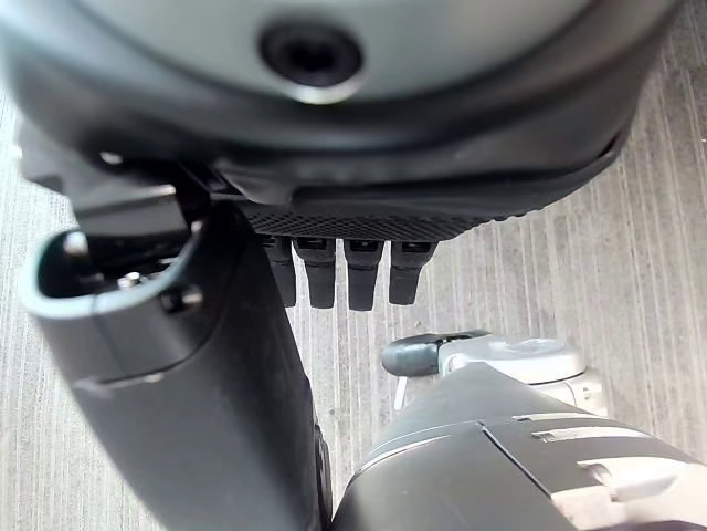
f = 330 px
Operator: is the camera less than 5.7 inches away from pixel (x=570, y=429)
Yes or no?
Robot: Yes.
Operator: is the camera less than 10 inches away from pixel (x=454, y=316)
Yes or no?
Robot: No.
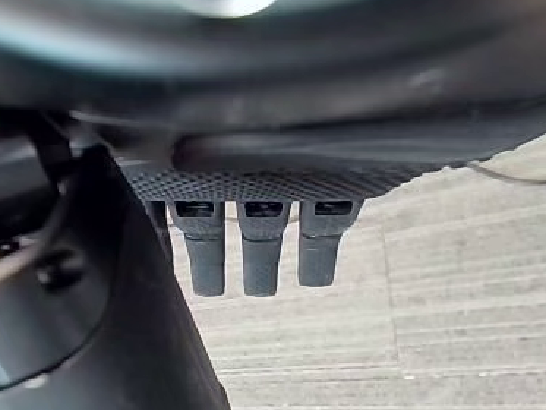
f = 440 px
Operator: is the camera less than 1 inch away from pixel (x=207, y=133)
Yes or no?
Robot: No.
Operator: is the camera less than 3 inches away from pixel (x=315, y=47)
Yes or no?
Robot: Yes.
